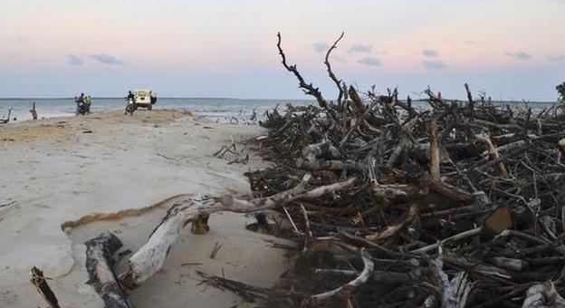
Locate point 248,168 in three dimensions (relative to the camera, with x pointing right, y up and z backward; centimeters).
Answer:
(-60, -25, -858)

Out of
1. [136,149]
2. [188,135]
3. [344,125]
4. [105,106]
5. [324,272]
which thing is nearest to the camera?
[324,272]

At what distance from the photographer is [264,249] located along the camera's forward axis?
406 cm

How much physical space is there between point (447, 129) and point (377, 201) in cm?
107

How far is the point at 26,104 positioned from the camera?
60386 mm

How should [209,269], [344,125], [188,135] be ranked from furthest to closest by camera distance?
[188,135] → [344,125] → [209,269]

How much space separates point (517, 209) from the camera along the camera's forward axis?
126 inches

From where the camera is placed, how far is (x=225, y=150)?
10025 millimetres

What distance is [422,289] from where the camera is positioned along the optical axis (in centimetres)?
261

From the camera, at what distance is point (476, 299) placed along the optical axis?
2.65m

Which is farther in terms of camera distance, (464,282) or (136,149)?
(136,149)

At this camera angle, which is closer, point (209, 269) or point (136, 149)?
point (209, 269)

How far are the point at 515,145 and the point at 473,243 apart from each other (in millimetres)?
1644

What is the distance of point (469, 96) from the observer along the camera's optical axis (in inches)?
172

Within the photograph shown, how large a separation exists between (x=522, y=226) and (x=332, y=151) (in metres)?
1.82

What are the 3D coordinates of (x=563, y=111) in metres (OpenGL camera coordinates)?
(4.49, 0.67, -8.04)

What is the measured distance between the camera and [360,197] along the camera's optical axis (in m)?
3.97

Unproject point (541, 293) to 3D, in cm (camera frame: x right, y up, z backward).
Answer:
(114, -61, -222)

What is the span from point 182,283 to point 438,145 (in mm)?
2157

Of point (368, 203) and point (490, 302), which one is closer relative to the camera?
point (490, 302)

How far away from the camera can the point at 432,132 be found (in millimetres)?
3472

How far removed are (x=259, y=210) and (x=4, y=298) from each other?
182 cm

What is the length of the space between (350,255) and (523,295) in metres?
1.04
